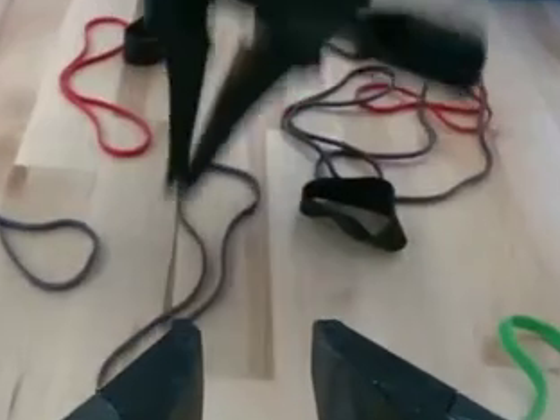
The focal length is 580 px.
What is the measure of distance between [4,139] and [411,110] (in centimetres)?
23.4

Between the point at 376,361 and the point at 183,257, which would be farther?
the point at 183,257

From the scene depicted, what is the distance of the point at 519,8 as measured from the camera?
470 mm

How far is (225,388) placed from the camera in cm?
22.2

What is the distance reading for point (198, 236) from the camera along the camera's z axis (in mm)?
271

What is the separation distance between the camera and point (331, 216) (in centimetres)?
28.4

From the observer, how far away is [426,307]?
0.264 meters

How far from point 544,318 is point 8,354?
230 mm

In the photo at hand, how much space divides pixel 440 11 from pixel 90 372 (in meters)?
0.367

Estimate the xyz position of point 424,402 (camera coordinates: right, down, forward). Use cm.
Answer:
(1.8, 2.4, 7.4)

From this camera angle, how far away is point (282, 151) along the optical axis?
1.051 ft

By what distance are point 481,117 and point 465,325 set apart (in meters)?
0.153

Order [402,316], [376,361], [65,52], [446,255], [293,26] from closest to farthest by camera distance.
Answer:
[376,361] < [293,26] < [402,316] < [446,255] < [65,52]

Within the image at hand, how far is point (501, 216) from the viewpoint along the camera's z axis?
12.25 inches

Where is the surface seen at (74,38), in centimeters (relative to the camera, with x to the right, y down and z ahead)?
(-13.2, -11.0, 36.4)

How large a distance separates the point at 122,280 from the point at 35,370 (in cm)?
5.3

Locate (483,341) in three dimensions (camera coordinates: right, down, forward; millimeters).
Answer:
(86, 57, 257)

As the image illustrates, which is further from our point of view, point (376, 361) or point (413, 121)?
point (413, 121)

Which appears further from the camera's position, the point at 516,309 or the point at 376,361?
the point at 516,309

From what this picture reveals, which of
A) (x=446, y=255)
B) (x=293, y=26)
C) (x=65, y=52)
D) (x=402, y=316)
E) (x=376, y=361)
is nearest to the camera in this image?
(x=376, y=361)

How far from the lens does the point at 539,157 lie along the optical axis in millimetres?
350

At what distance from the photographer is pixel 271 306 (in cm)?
25.1

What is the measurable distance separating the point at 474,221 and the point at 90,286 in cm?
19.1
